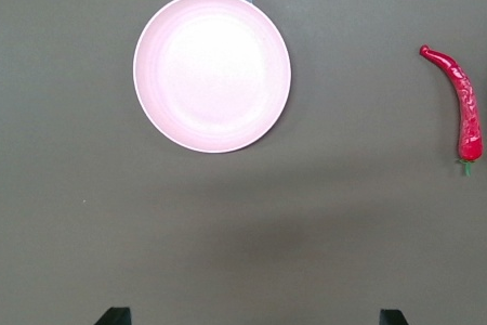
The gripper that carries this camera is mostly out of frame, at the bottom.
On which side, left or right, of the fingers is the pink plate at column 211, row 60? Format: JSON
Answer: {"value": "left"}
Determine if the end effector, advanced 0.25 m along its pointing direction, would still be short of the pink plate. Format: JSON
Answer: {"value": true}
